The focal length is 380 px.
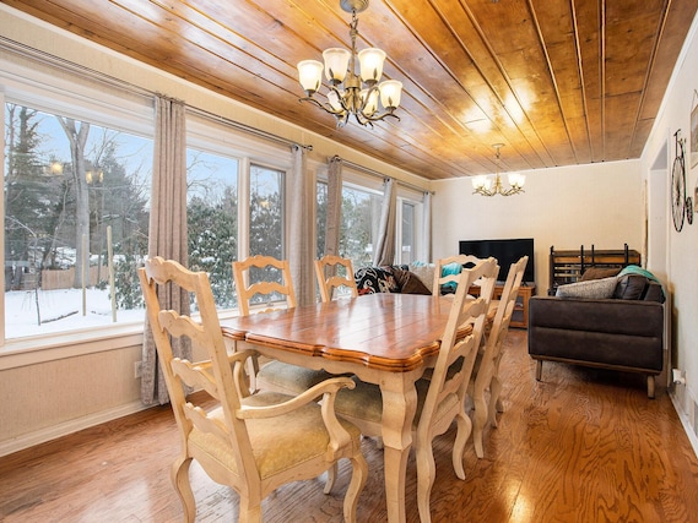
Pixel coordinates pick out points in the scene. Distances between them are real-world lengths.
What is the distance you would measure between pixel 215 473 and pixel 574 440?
80.9 inches

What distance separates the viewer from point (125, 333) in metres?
2.44

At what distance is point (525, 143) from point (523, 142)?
70 mm

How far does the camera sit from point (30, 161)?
7.00 feet

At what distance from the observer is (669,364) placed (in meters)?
3.03

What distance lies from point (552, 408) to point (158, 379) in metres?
2.73

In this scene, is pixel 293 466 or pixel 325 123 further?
pixel 325 123

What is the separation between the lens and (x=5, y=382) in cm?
191

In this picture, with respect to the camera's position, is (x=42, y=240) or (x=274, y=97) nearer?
(x=42, y=240)

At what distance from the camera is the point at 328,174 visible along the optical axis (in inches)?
162

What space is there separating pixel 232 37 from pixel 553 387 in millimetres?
3458

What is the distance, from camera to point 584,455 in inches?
81.5

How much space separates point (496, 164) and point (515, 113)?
218 cm

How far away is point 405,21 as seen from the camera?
2087mm

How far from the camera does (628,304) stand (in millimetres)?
2943

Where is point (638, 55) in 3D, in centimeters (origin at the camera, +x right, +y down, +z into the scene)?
(188, -134, 253)

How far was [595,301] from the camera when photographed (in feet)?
10.0

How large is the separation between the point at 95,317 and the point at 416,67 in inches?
109

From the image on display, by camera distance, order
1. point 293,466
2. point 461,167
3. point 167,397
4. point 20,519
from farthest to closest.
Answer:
point 461,167 → point 167,397 → point 20,519 → point 293,466

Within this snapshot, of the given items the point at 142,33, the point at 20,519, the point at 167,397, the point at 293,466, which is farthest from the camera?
the point at 167,397

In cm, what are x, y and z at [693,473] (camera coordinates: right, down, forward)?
(167, 103, 191)

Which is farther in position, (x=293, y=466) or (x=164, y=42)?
(x=164, y=42)

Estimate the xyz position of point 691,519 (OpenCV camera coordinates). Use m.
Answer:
(1.38, 1.05, 1.58)
